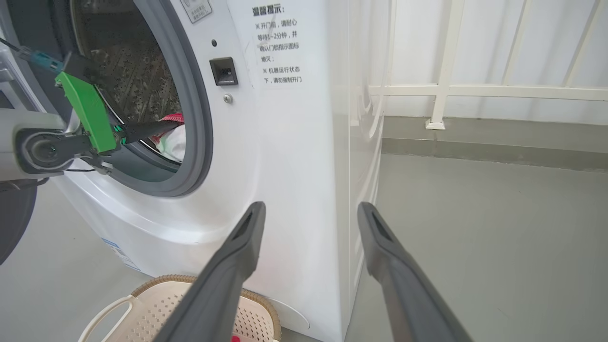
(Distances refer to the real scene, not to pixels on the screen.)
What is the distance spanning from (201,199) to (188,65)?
0.171 metres

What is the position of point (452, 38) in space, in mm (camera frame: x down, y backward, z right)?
(-417, -724, 487)

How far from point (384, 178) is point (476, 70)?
1.740ft

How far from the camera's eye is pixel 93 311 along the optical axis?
505 mm

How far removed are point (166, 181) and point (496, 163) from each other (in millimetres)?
1023

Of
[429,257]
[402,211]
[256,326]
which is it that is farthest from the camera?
[402,211]

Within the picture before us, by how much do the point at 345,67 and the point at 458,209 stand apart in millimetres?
670

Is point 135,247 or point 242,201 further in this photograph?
point 135,247

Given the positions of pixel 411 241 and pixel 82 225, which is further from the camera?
pixel 82 225

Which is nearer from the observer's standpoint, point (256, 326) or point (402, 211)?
point (256, 326)

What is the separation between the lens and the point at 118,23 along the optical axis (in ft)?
1.387

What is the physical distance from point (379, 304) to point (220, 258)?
482 millimetres

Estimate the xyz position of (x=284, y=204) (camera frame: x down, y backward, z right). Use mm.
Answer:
(33, -221, -15)

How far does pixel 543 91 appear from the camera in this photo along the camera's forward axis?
2.397 ft

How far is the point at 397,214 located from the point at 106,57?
75.2cm

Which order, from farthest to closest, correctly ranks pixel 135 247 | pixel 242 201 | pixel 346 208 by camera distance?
pixel 135 247 > pixel 242 201 > pixel 346 208

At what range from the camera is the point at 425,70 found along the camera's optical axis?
2.834 feet

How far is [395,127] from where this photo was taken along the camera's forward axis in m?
0.942

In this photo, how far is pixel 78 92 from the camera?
21.7 centimetres

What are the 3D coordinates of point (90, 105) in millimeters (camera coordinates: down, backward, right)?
(-64, -227, -211)

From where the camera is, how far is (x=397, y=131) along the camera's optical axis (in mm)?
913

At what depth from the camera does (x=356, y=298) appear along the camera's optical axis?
1.508 ft

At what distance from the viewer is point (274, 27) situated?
140 millimetres
